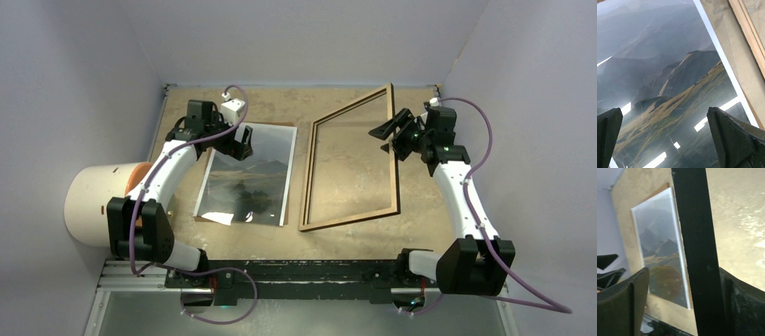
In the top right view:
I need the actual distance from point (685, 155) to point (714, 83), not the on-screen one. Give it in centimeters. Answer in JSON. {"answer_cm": 15.5}
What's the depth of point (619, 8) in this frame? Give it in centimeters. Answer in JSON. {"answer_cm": 27.0}
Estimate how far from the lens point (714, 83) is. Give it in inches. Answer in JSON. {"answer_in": 12.1}
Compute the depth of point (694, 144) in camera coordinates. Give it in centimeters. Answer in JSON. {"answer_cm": 30.3}
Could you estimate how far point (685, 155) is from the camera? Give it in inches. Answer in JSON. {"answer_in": 11.8}
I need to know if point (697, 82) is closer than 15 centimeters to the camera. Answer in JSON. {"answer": false}
